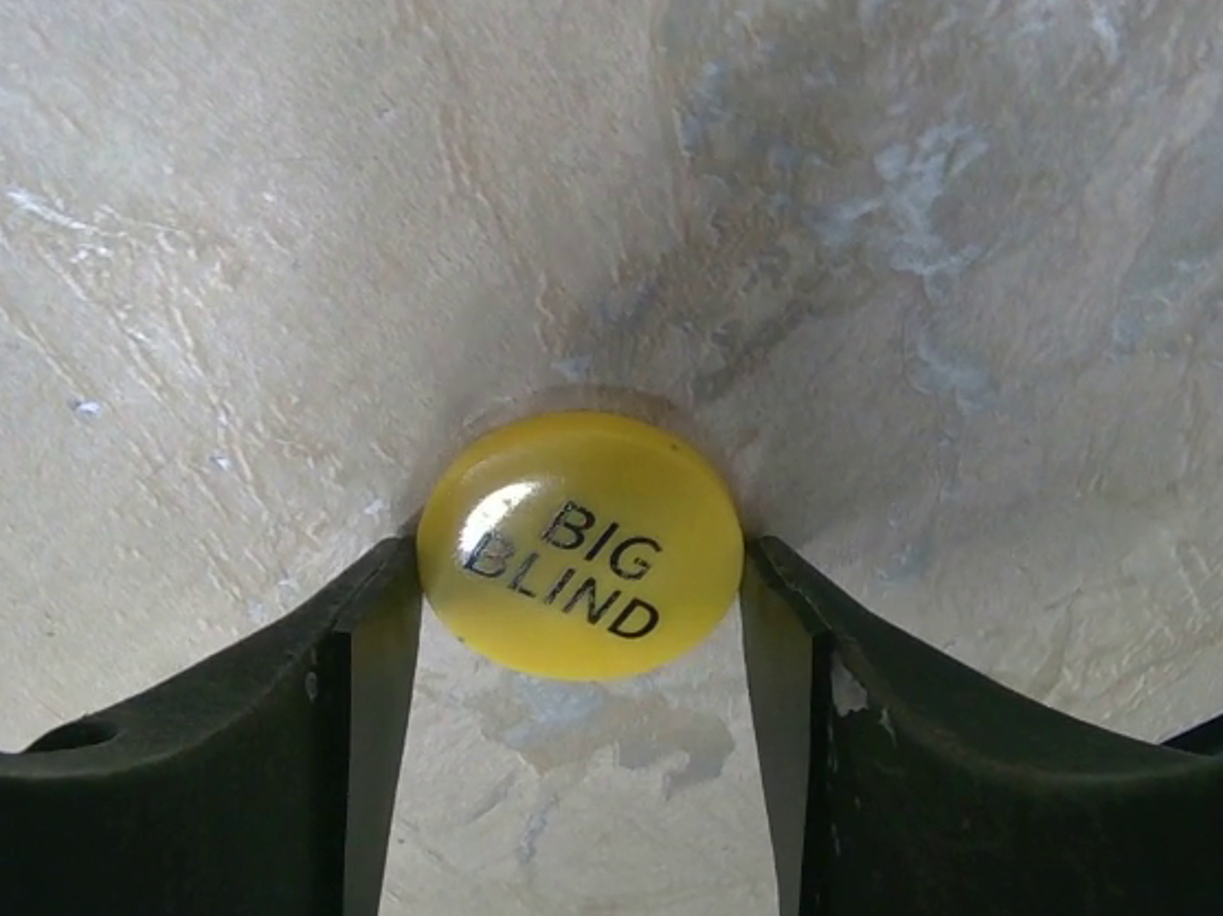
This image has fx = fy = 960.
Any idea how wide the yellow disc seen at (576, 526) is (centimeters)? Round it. around 5 cm
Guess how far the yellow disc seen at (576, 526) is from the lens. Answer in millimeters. around 138 mm
